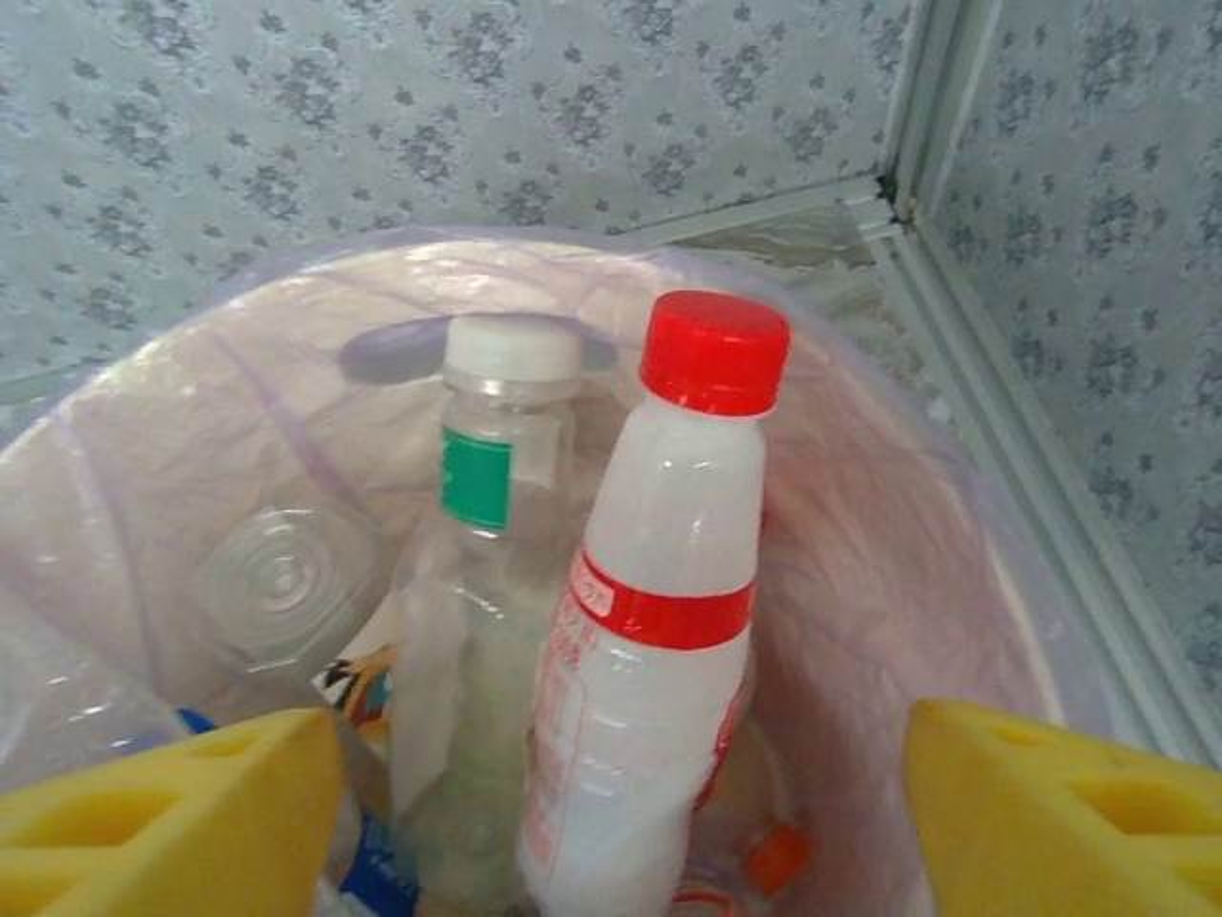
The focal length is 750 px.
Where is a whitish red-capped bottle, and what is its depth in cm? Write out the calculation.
Location: (650, 633)
Opposite edges: (568, 590), (747, 629)
Apparent size = √((747 - 568)² + (629 - 590)²) = 183 px
True size ≈ 4.2 cm
Distance = focal length × true size / apparent size = 750 × 4.2 / 183 = 17.2 cm
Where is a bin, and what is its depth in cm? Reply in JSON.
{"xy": [172, 381], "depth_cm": 20.3}
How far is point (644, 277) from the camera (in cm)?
19.2
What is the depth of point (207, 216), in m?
0.54
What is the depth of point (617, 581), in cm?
16.5
